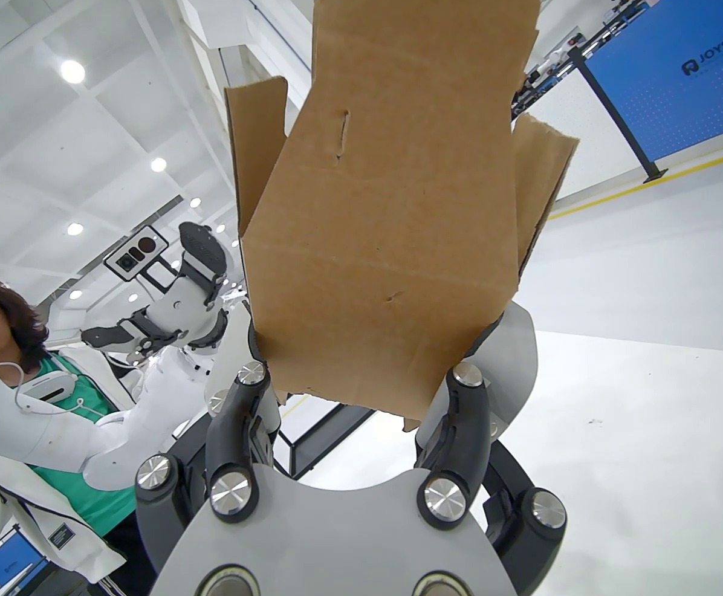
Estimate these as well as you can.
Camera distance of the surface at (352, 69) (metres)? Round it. Around 0.07 m
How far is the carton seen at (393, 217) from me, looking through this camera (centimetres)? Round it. Around 8 cm
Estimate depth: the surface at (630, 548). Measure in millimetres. Around 211 mm
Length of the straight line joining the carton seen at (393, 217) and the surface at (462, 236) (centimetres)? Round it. Around 2 cm
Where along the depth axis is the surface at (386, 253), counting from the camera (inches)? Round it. Around 3 in
